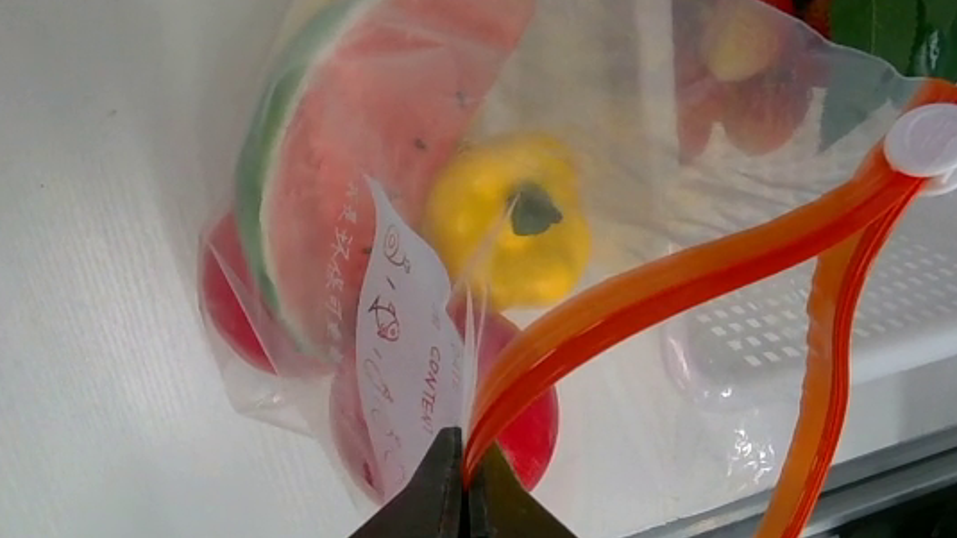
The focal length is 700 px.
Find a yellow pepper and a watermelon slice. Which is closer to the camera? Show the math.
Yellow pepper: pixel (507, 227), depth ≈ 26.9 cm
Watermelon slice: pixel (383, 79), depth ≈ 23.2 cm
Compare the depths: 23.2 < 26.9
Closer: watermelon slice
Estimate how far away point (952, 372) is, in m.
0.492
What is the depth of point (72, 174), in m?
0.298
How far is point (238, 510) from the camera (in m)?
0.370
